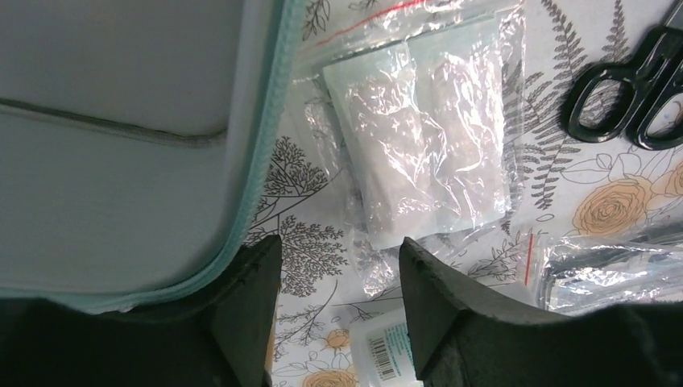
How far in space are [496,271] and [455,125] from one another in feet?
0.336

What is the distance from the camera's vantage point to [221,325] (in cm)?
7.4

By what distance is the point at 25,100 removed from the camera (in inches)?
4.71

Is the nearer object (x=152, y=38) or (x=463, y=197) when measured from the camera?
(x=152, y=38)

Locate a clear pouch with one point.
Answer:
(427, 154)

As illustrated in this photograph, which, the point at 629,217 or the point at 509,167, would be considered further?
the point at 629,217

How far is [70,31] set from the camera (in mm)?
109

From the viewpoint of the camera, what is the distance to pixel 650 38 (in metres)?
0.132

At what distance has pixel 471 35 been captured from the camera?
0.419 feet

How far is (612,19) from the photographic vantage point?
129mm

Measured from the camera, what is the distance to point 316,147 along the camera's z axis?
5.86 inches

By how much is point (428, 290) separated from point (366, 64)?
8.5 centimetres

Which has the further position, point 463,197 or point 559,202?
point 559,202

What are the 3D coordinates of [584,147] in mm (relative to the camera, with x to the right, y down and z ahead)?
(112, -23, 159)

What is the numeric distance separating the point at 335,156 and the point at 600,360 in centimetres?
12.5

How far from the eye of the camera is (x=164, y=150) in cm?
13.1

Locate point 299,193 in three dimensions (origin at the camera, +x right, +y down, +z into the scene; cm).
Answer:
(-2.0, -0.2, 16.1)
